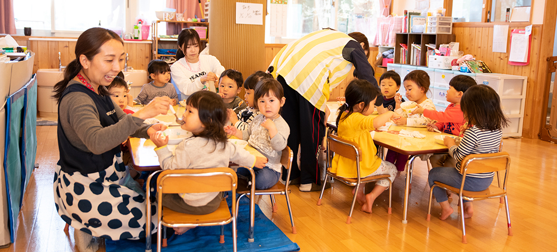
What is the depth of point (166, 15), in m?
6.48
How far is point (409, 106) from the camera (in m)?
3.25
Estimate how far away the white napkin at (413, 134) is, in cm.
275.8
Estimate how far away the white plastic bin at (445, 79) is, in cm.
602.7
